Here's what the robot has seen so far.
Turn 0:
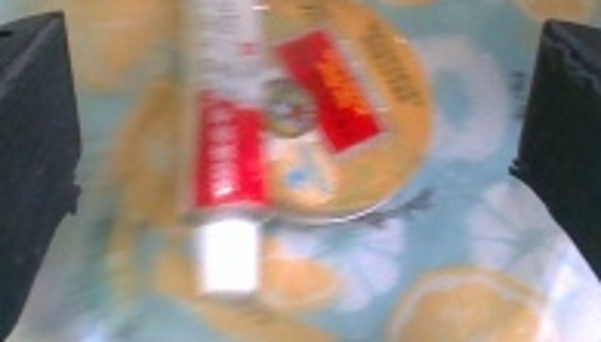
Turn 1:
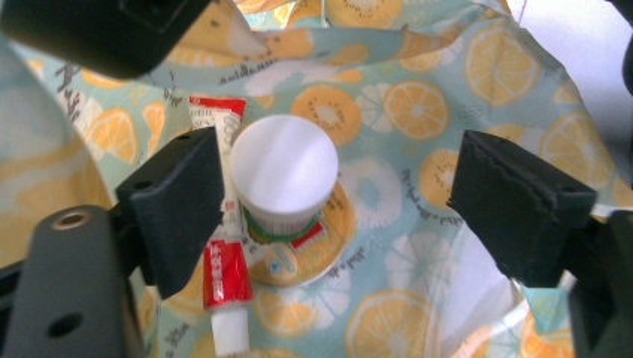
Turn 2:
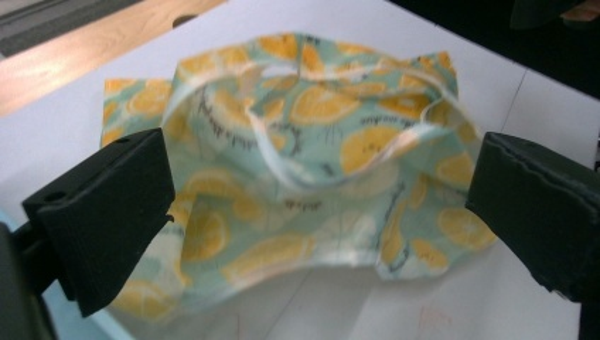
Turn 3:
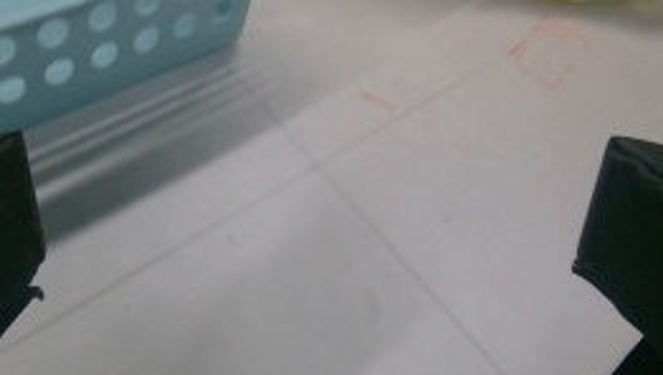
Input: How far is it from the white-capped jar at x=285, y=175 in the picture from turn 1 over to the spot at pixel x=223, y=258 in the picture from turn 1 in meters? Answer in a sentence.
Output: The distance of the white-capped jar at x=285, y=175 in the picture from turn 1 from the spot at pixel x=223, y=258 in the picture from turn 1 is about 0.048 m.
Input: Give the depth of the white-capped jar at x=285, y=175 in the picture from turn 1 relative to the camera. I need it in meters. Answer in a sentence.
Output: The z-distance from the camera to the white-capped jar at x=285, y=175 in the picture from turn 1 is 0.121 m.
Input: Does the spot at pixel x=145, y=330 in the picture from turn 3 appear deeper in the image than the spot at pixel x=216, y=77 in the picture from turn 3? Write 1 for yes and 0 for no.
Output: 0
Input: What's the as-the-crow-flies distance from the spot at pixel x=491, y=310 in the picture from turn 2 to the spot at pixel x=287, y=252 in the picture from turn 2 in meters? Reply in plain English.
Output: Straight-line distance, the spot at pixel x=491, y=310 in the picture from turn 2 to the spot at pixel x=287, y=252 in the picture from turn 2: 0.170 m.
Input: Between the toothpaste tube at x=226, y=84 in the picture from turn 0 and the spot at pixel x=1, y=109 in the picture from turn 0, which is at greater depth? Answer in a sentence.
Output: Of the toothpaste tube at x=226, y=84 in the picture from turn 0 and the spot at pixel x=1, y=109 in the picture from turn 0, the more distant from the viewpoint is the toothpaste tube at x=226, y=84 in the picture from turn 0.
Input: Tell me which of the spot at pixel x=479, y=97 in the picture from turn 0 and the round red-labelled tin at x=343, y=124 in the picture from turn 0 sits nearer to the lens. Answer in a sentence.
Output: In the depth comparison of the spot at pixel x=479, y=97 in the picture from turn 0 and the round red-labelled tin at x=343, y=124 in the picture from turn 0, the closer one is the round red-labelled tin at x=343, y=124 in the picture from turn 0.
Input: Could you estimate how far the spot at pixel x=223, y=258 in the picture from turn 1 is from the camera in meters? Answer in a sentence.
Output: The spot at pixel x=223, y=258 in the picture from turn 1 appears at a camera distance of 0.137 m.
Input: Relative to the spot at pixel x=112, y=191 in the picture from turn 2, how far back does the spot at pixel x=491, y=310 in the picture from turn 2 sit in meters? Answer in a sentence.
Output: Subtracting the depth of the spot at pixel x=112, y=191 in the picture from turn 2 from that of the spot at pixel x=491, y=310 in the picture from turn 2 gives 0.176 m.
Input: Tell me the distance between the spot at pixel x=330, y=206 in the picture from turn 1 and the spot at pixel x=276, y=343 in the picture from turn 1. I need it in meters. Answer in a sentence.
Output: A straight line from the spot at pixel x=330, y=206 in the picture from turn 1 to the spot at pixel x=276, y=343 in the picture from turn 1 would be 0.076 m long.
